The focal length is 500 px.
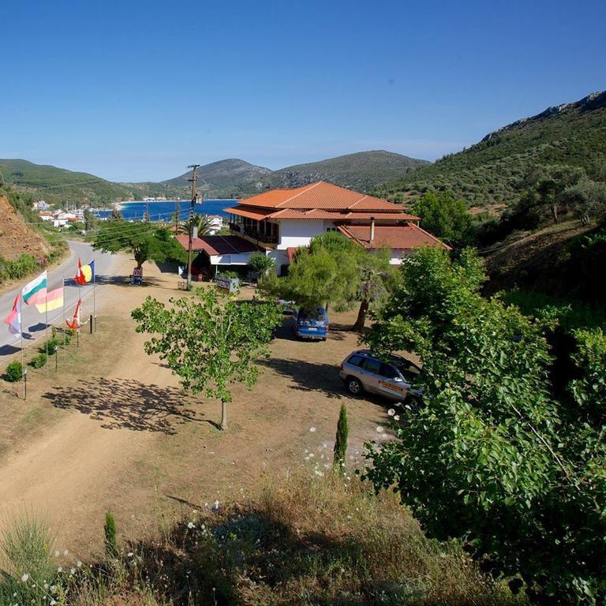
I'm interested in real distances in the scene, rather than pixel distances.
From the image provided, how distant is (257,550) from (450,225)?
141ft

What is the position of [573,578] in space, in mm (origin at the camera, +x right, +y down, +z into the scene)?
(2023, 2065, 3742)

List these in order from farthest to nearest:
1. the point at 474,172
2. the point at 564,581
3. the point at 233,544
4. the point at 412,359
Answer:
the point at 474,172
the point at 412,359
the point at 233,544
the point at 564,581

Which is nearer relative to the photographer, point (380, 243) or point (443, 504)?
point (443, 504)

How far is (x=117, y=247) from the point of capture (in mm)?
34531

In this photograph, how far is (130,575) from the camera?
7.02 m

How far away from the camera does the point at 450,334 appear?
23.4ft

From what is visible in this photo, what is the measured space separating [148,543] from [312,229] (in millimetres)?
34066

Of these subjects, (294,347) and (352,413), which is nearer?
(352,413)

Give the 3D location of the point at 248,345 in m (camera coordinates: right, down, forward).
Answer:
(-1.55, 1.19, 14.13)

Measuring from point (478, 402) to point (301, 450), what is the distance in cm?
864

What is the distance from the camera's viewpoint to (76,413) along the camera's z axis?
14.7m

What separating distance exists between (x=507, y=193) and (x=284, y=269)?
116ft

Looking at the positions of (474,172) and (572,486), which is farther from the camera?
(474,172)

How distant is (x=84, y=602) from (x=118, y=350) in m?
15.8

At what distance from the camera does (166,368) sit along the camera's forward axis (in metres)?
19.5

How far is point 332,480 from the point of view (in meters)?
9.73

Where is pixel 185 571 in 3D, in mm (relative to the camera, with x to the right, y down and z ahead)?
(-1693, 3882, 7223)

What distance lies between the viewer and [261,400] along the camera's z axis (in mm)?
16656

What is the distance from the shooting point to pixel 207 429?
1430 centimetres

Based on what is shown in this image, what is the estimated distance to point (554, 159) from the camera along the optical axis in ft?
200

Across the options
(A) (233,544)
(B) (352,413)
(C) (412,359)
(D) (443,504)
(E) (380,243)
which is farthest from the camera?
(E) (380,243)

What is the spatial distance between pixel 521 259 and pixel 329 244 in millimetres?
12276
